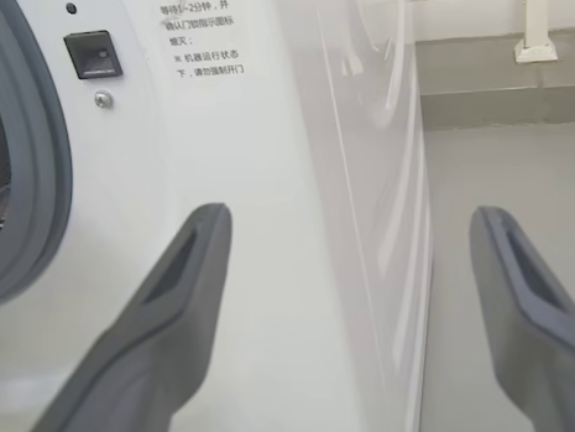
Range to the point at 414,307? No need to be exact. Reply in plain English.
I'd estimate 22 inches.
Can you estimate how far the point at 540,219 is from the point at 173,136? No need to be exact. Reply in plain English.
About 25 inches, straight-line.
What is the depth value of the point at 152,357? No need to be exact. Reply in plain English.
3 inches from the camera.
Does the camera see the point at 517,114 from a shorter distance than the point at 188,296?
no
Compare the depth of the point at 540,219 and the point at 173,136; which is closer to the camera? Reply in plain English.
The point at 173,136 is closest.
From where this photo was taken, how far away is the point at 63,21? No need to be exact. Reply in plain English.
10 inches, roughly.
